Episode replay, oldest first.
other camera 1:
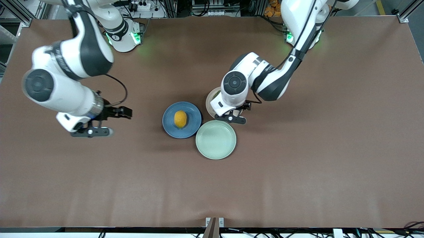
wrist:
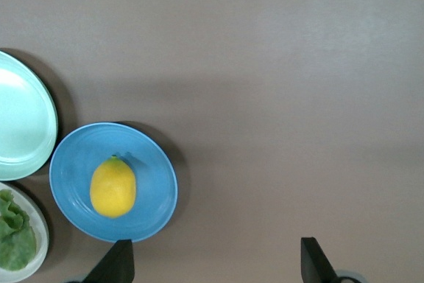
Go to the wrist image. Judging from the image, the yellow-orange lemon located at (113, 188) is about eighty-eight millimetres long.
